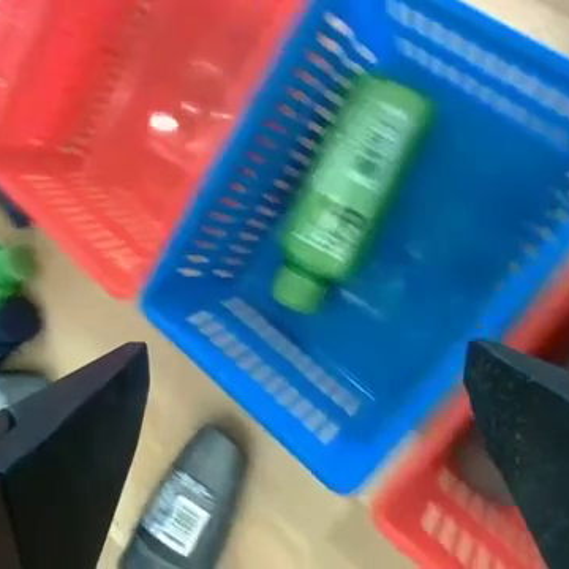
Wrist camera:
**Because of the green bottle at <370, 144>, which side of the frame is the safe lane, right or left?**
Left.

**Would the green bottle at <370, 144> appear on the left or right if this photo were shown mirrored?**
Left.

